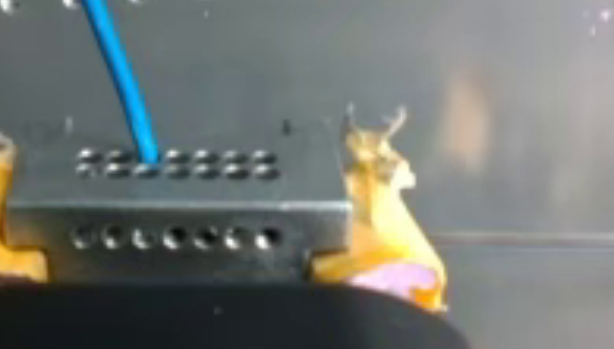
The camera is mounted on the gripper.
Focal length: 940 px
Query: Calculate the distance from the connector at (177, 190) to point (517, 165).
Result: 14.7 cm
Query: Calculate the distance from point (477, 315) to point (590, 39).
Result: 7.5 cm
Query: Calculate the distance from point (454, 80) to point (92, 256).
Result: 14.8 cm
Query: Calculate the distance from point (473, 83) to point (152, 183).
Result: 14.3 cm
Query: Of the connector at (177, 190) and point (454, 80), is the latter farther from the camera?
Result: yes
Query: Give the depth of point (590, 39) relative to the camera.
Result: 23.7 cm
